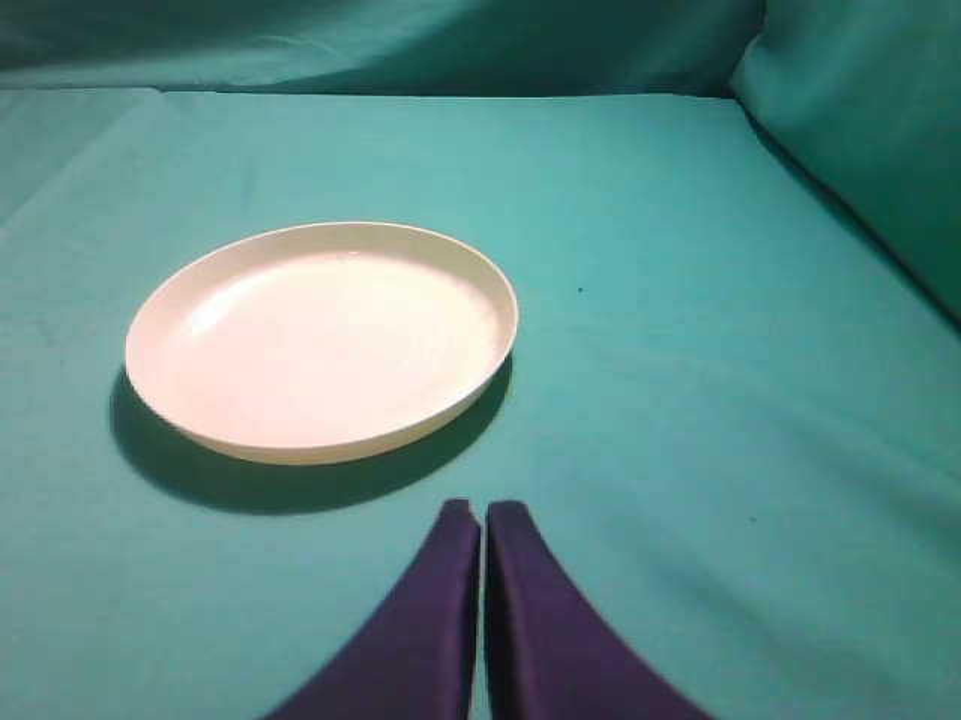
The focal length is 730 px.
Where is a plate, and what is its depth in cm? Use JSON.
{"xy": [328, 341], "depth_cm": 37.9}
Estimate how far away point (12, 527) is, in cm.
28.7
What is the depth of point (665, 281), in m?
0.425
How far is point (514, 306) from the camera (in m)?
0.365
